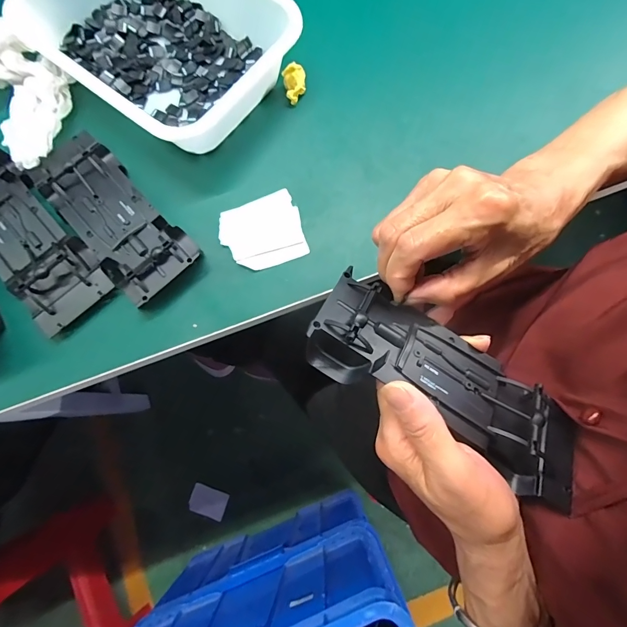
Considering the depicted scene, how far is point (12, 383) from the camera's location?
1.060ft

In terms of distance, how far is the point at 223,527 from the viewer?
95.5 cm

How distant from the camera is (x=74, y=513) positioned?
0.90 metres

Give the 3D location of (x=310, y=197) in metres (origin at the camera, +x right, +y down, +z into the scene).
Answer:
(-0.003, -0.116, 0.362)

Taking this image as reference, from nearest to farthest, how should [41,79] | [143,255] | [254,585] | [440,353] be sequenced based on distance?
[440,353] → [143,255] → [41,79] → [254,585]

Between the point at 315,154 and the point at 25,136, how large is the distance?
0.29m

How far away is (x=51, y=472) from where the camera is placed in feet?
2.96

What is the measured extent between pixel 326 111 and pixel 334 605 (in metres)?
0.60

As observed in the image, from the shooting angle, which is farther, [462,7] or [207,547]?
[207,547]

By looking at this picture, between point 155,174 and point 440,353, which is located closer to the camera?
point 440,353

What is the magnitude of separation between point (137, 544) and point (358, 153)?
1075 millimetres

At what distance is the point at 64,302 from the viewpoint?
0.33m

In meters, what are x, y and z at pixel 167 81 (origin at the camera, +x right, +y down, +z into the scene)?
(-0.156, -0.248, 0.387)

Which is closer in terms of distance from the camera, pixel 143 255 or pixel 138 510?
pixel 143 255

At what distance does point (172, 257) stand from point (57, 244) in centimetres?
11.1

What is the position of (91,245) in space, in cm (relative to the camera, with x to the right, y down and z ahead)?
(-20.4, -6.3, 33.3)

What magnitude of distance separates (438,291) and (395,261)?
37 millimetres

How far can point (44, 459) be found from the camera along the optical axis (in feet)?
2.97

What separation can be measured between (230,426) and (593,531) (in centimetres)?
91.6

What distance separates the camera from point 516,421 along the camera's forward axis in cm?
23.7

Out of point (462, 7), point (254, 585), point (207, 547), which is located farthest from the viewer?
point (207, 547)

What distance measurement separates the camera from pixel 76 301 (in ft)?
1.08

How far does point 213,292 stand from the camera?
1.119 ft
